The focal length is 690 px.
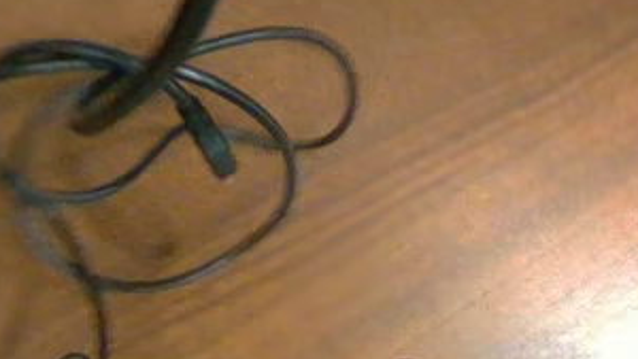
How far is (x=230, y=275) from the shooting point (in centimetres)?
37.4

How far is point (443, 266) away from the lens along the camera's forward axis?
0.406 m

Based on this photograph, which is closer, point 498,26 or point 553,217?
point 553,217

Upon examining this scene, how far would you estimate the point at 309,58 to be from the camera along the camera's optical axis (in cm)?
42.2

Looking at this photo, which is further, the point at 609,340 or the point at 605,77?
the point at 605,77

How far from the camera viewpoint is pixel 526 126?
17.54 inches

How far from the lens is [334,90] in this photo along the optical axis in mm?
420

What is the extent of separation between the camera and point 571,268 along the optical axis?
0.426 meters

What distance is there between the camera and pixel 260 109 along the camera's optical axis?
1.320ft

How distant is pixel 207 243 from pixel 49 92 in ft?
0.405

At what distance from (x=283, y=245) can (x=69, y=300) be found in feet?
0.387

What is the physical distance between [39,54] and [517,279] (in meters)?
0.305

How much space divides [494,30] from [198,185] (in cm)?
22.1

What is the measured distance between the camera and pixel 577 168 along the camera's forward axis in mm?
446

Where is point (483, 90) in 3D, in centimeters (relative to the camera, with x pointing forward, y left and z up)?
(44.6, -10.3, 5.7)

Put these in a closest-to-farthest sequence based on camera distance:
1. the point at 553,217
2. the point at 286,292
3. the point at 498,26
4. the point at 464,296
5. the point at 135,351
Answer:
the point at 135,351
the point at 286,292
the point at 464,296
the point at 553,217
the point at 498,26

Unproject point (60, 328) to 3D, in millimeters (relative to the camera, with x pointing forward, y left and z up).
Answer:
(345, 132, -76)

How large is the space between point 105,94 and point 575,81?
29.9cm

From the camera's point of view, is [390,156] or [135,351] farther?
[390,156]

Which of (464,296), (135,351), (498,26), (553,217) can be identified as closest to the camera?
(135,351)

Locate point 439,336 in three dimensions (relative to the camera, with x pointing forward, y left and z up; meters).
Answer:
(0.394, -0.065, -0.087)

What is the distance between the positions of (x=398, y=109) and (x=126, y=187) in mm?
170

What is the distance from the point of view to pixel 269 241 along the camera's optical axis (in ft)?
1.261
